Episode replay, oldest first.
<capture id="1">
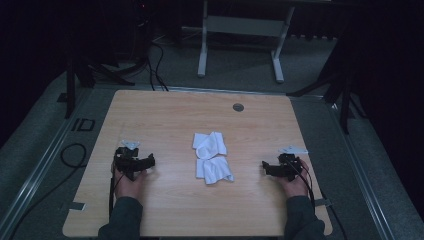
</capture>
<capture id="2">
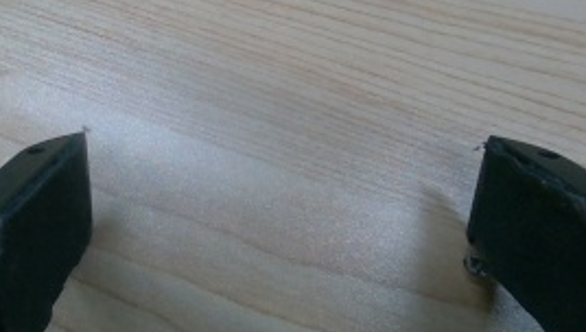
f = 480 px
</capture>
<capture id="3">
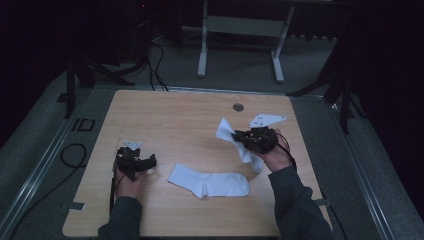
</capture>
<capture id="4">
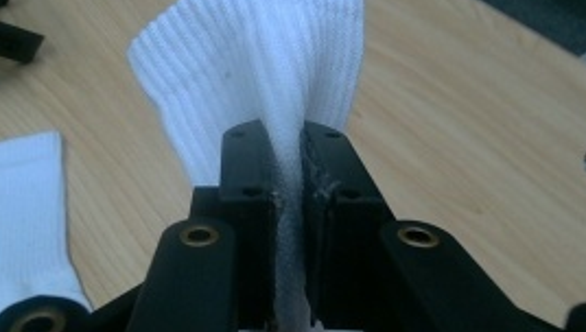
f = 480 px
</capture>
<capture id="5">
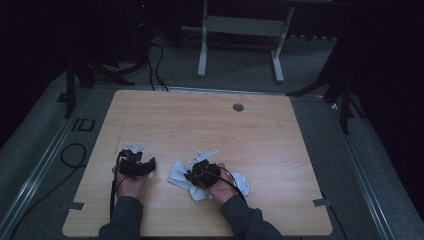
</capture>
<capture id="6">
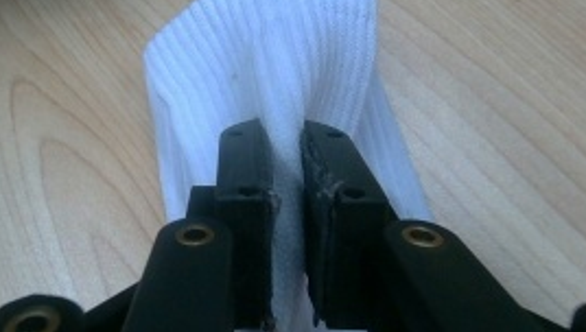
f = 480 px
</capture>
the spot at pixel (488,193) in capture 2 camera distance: 8.9 centimetres.
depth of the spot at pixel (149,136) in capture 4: 31.1 centimetres.
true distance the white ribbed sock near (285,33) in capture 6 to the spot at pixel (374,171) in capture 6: 4.3 centimetres.
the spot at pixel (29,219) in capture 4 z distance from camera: 26.0 centimetres.
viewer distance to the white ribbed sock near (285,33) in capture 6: 12.1 centimetres.
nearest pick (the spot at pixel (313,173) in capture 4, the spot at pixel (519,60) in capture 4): The spot at pixel (313,173) in capture 4.
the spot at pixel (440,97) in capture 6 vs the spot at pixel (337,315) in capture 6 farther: The spot at pixel (440,97) in capture 6.
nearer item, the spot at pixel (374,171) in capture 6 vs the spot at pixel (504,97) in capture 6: The spot at pixel (374,171) in capture 6.
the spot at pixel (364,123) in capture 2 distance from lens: 11.9 centimetres.
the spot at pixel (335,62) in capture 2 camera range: 12.6 centimetres.
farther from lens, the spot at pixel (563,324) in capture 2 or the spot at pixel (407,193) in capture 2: The spot at pixel (407,193) in capture 2.
